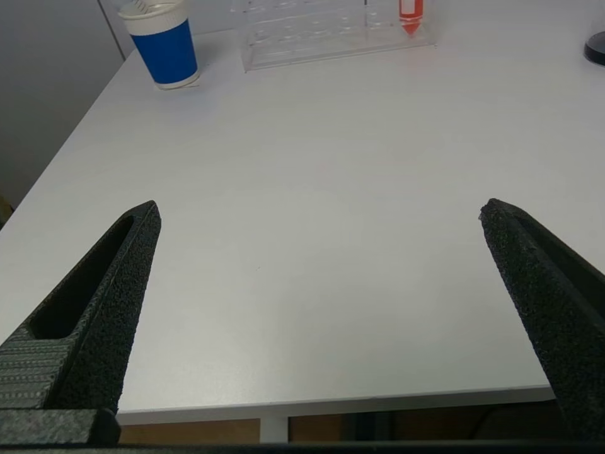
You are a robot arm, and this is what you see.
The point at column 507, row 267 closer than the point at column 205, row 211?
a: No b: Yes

b

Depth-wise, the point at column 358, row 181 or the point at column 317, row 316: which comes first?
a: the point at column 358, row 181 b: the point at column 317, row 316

b

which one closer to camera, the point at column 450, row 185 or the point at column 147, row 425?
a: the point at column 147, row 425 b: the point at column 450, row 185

a

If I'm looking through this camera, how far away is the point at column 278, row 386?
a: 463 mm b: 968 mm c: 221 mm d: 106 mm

c

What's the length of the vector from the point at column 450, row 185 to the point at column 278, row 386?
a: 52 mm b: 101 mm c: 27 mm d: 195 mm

d

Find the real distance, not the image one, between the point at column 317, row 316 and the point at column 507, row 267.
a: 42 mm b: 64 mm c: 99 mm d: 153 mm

d

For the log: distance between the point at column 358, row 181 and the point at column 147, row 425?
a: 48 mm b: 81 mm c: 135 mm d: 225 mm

d

